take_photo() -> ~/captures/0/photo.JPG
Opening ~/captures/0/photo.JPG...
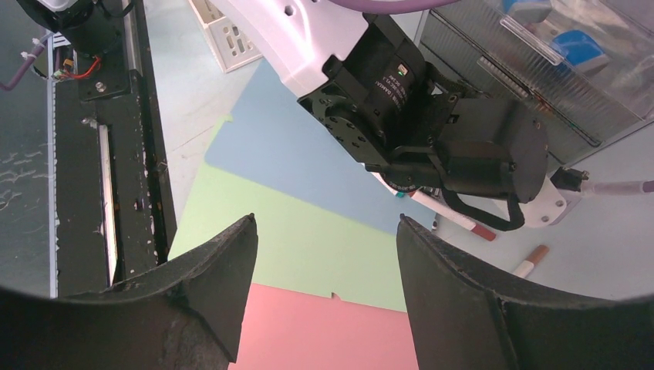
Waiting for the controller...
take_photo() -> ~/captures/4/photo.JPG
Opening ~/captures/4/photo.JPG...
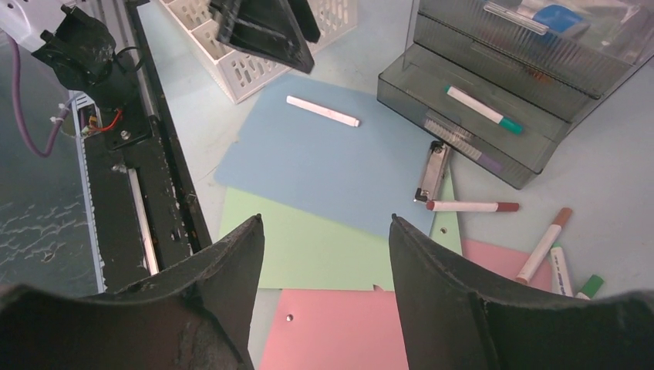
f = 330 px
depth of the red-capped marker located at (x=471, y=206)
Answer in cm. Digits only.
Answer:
41.4
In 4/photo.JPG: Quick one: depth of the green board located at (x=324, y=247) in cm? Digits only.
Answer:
42.1
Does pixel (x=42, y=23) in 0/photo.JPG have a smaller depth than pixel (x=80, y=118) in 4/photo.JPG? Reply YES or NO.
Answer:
YES.
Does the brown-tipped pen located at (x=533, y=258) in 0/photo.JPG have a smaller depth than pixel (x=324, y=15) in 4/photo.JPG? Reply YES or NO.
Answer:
YES.
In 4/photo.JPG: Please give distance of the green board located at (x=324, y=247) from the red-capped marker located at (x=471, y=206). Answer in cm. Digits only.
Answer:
19.1
